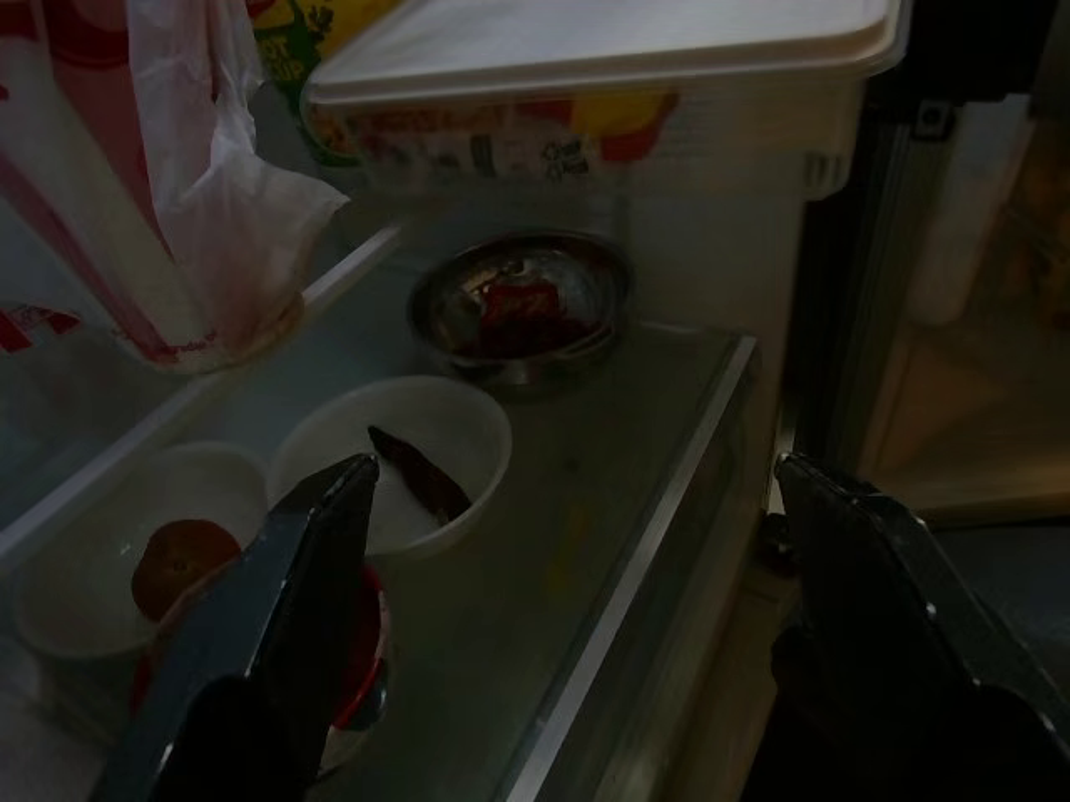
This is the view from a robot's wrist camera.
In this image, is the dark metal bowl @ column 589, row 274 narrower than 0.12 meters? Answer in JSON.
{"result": false}
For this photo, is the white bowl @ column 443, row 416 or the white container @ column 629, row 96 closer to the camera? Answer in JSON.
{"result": "white container"}
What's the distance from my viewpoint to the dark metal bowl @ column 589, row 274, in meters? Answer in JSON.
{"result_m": 0.554}
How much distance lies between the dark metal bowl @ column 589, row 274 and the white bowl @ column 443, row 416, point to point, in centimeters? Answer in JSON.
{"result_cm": 16.9}
